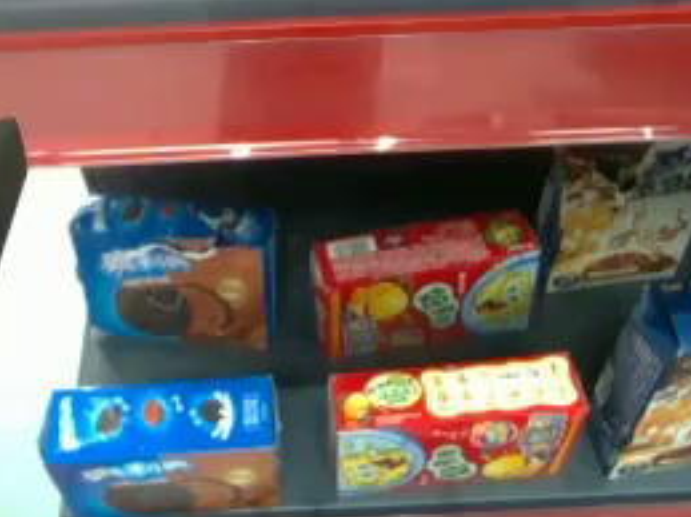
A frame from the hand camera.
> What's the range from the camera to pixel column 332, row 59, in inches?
About 10 in
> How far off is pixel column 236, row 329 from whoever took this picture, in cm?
About 62 cm
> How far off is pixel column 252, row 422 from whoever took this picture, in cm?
About 51 cm
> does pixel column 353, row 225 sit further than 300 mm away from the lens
Yes
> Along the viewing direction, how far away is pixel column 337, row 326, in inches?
About 24 in
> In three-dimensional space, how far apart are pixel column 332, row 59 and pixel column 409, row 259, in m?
About 0.34 m
